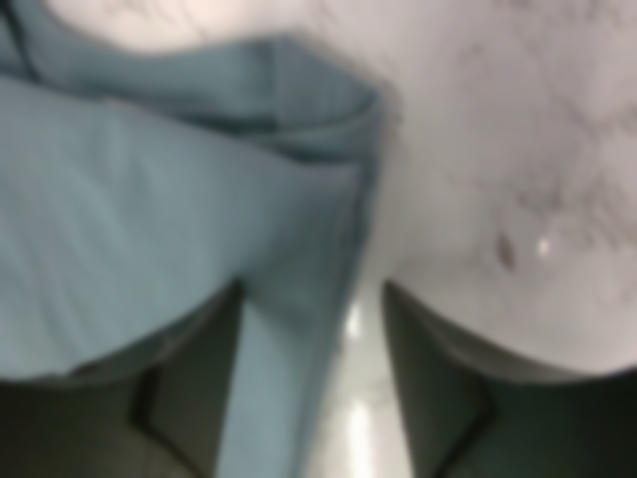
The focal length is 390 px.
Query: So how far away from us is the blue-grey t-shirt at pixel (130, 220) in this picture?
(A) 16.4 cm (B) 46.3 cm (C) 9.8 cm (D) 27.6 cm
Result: A
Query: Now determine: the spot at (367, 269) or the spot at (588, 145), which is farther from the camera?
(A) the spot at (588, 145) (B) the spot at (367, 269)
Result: B
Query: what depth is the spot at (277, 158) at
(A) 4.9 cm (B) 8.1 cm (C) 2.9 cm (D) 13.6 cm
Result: D
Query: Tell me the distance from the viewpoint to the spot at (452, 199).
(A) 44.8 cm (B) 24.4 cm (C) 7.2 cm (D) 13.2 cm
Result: D
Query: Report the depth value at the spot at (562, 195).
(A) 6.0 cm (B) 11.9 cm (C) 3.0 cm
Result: B
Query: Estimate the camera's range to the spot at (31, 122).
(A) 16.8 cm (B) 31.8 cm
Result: A
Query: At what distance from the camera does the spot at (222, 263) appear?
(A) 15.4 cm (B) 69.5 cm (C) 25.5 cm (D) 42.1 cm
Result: A
